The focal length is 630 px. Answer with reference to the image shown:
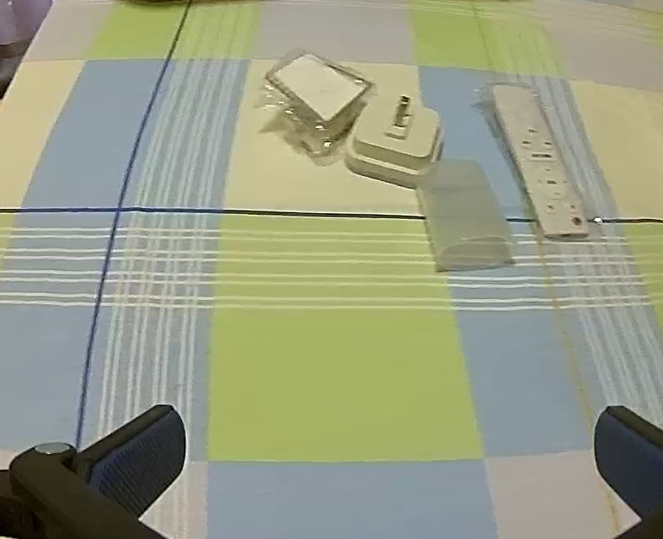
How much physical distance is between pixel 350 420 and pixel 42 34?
45.8 centimetres

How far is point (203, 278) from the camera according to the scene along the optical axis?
387mm

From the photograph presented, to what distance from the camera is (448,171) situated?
0.448 m

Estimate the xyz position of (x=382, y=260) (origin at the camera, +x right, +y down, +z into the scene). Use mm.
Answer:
(32, -6, 406)

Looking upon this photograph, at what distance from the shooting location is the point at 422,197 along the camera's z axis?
1.433ft

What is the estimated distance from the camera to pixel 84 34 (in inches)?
20.81

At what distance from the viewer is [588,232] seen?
434 mm

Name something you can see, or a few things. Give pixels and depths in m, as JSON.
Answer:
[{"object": "worktop", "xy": [339, 361], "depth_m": 0.361}]

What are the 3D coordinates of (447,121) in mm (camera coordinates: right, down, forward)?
(92, -119, 490)

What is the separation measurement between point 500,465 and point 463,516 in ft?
0.126

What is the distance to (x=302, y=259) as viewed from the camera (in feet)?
1.316

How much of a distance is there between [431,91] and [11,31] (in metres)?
1.568

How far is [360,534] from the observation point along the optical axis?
302 millimetres

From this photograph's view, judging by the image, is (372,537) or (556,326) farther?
(556,326)

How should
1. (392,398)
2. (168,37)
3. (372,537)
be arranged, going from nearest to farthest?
(372,537) < (392,398) < (168,37)

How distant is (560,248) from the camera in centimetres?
42.3

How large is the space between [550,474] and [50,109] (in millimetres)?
452

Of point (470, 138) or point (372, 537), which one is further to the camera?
point (470, 138)
